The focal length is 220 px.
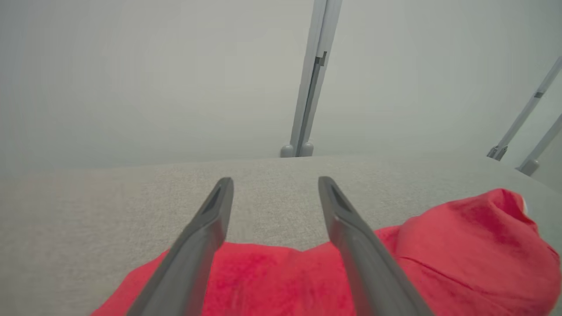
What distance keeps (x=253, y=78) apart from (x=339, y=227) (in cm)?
51.4

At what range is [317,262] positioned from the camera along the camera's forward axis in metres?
0.164

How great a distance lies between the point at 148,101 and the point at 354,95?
1.797ft

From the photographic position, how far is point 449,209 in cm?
22.4

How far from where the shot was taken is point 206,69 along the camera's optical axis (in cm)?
48.1

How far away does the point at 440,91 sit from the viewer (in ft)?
2.298

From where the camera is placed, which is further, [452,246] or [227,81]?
[227,81]

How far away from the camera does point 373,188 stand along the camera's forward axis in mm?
304

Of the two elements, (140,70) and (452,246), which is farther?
(140,70)

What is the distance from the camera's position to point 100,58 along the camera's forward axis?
0.410 meters

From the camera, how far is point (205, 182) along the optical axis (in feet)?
0.896

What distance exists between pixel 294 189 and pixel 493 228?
0.640 ft

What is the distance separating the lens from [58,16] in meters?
0.354

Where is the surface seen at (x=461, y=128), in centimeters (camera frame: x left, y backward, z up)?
(-70.4, -82.7, 15.2)

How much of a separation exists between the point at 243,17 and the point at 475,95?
32.90 inches

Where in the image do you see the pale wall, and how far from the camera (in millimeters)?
(131, 87), 456 millimeters

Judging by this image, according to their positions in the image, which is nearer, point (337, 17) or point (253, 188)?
point (253, 188)

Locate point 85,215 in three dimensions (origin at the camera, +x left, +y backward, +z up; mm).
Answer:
(194, -204, -47)
